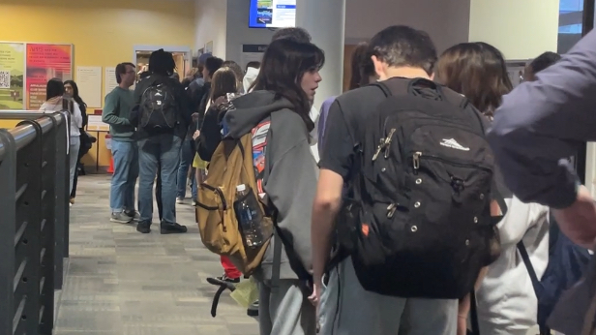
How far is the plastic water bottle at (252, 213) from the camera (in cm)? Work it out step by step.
Edges: (242, 184), (259, 247)
Real size ~ 21.5 cm
Size in pixels = sqrt((259 - 242)**2 + (247 - 184)**2) = 65 px
Focal length ~ 890 px
Distance from the camera = focal length * real size / size in pixels = 890 * 21.5 / 65 = 294.4 cm
